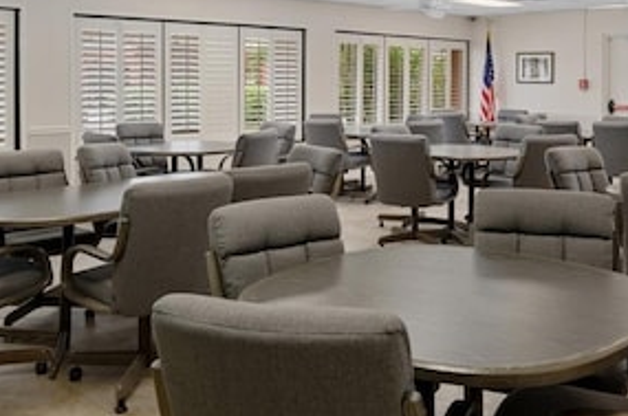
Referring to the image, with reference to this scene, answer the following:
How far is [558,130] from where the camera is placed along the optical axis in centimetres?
794

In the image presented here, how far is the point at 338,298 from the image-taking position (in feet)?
6.82

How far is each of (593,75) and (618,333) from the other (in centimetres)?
1068

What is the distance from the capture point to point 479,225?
283 cm

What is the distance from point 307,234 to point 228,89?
23.1 ft

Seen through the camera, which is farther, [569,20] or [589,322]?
[569,20]

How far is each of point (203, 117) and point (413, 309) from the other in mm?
7538

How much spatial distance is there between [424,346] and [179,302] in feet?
1.99

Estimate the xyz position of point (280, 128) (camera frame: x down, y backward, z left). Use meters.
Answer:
(-0.85, -7.76, 0.34)

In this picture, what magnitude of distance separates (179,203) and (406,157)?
2.96 meters

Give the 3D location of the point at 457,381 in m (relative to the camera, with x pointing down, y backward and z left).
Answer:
(0.35, -1.55, -0.29)

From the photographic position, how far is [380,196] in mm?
6156

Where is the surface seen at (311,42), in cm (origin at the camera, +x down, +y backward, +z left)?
(-233, -1021, 3)

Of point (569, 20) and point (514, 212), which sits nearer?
point (514, 212)

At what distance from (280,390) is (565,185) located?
3.41 metres

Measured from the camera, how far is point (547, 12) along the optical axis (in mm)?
11740

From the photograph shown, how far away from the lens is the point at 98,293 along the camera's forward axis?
3.29 metres

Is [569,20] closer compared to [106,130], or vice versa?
[106,130]

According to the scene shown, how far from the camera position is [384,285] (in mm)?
2218

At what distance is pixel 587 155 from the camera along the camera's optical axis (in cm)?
446

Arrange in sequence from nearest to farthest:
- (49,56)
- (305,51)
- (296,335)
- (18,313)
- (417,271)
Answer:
(296,335) → (417,271) → (18,313) → (49,56) → (305,51)

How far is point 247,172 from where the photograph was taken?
3736 mm

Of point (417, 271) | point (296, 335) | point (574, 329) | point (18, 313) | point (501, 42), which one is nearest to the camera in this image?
point (296, 335)
